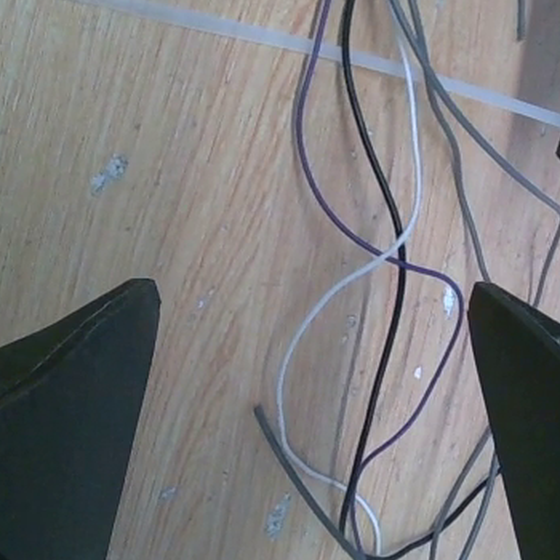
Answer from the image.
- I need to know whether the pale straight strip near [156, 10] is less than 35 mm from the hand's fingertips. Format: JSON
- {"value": false}
